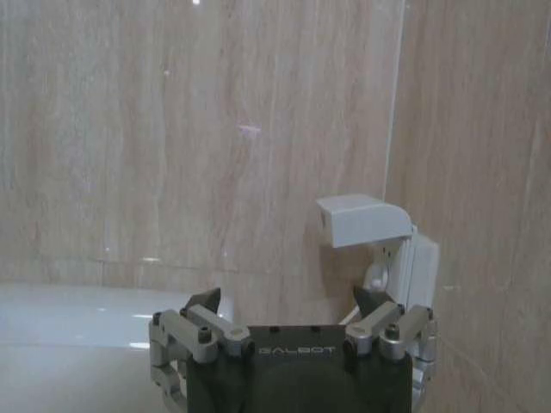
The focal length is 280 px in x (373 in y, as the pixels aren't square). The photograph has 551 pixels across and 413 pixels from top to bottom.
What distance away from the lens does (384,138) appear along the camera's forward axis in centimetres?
47.0

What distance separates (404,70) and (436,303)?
292 mm

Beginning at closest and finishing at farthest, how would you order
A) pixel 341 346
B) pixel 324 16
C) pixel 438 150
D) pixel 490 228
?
pixel 341 346 < pixel 490 228 < pixel 438 150 < pixel 324 16

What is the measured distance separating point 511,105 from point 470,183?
0.075 meters

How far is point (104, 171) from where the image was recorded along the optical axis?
0.414 meters

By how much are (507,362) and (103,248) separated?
21.25 inches

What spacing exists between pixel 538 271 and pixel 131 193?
50.4 centimetres

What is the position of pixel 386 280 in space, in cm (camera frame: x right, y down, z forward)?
(15.5, 7.1, 39.7)

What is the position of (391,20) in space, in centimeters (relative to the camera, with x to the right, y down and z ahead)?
(19.1, -24.8, 46.9)

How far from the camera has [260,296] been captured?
1.521 feet

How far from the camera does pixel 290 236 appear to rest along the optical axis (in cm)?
45.3

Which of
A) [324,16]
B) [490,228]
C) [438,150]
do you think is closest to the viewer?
[490,228]

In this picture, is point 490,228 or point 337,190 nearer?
point 490,228

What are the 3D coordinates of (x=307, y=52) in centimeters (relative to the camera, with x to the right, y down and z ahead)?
(4.7, -19.7, 45.1)

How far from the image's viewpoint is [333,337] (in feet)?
0.404

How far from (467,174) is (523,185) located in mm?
65

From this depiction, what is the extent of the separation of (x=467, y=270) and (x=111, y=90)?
0.523 metres

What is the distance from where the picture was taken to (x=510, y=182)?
0.295 metres

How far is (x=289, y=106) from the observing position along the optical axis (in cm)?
44.8

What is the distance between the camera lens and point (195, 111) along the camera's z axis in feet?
1.409

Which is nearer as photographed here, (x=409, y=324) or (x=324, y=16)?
(x=409, y=324)

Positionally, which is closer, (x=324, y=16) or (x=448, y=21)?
(x=448, y=21)

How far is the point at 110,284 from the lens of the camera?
44.1 cm
